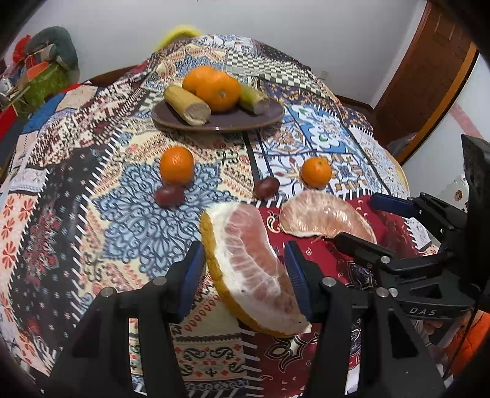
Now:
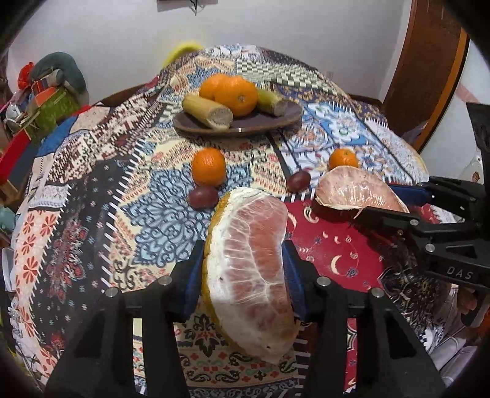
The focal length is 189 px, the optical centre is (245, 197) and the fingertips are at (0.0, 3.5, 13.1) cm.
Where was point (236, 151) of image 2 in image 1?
[209, 149]
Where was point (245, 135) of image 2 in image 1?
[220, 132]
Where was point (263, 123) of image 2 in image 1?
[240, 123]
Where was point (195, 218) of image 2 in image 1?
[160, 215]
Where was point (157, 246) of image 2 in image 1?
[124, 241]
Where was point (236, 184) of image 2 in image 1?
[204, 184]
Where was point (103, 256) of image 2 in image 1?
[74, 247]
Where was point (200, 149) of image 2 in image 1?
[174, 143]
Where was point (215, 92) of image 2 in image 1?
[197, 85]
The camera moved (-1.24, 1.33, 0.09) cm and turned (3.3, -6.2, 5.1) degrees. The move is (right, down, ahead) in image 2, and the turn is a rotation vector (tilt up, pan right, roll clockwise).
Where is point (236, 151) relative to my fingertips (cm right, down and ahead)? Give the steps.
In image 1: (209, 149)
Lens distortion: small
Corrected for the turn = (209, 149) rotated by (-3.3, 6.2, -5.1) degrees = (227, 163)
Parallax in y = 163 - 151 = 12 px
Pixels from centre = 163 - 197 = -34 px
Depth = (focal length * move down - pixels from centre * move ahead) / parallax = (189 * 1.33 - (-34) * 0.09) / 12 = (251.37 - (-3.06)) / 12 = 254.43 / 12 = 21.2 cm
Right of the camera = (x - centre x) * depth / focal length = (236 - 245) * 21.2 / 189 = -1.0 cm
Down from the camera = (y - centre y) * depth / focal length = (151 - 197) * 21.2 / 189 = -5.2 cm
From the fingertips = (right, down, depth) - fingertips = (-1.0, -5.2, 21.2) - (0.0, 3.5, 13.1) = (-1.0, -8.7, 8.1) cm
Would closing now pinch that exact spot? no
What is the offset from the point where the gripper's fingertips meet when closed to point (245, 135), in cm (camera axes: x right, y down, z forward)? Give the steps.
In image 1: (220, 132)
Lens distortion: small
Corrected for the turn = (220, 132) rotated by (-3.3, 6.2, -5.1) degrees = (236, 146)
Parallax in y = 146 - 135 = 11 px
Pixels from centre = 146 - 197 = -51 px
Depth = (focal length * move down - pixels from centre * move ahead) / parallax = (189 * 1.33 - (-51) * 0.09) / 11 = (251.37 - (-4.59)) / 11 = 255.96 / 11 = 23.3 cm
Right of the camera: about -0.1 cm
Down from the camera: about -8.0 cm
From the fingertips = (right, down, depth) - fingertips = (-0.1, -8.0, 23.3) - (0.0, 3.5, 13.1) = (-0.1, -11.5, 10.2) cm
Would closing now pinch that exact spot? no
